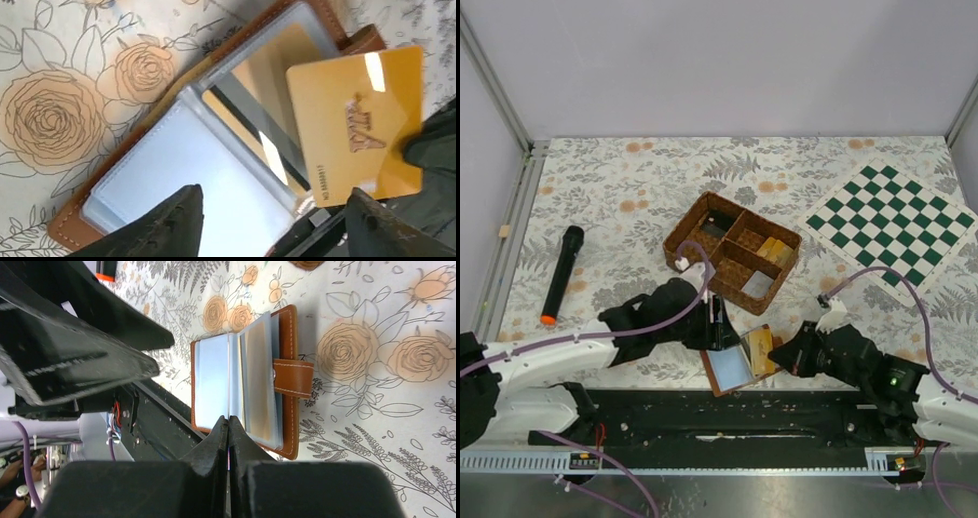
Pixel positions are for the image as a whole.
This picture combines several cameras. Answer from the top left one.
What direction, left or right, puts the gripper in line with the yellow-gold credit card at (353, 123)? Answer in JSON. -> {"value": "right"}
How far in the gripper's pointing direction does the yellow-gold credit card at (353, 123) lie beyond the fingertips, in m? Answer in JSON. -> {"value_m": 0.048}
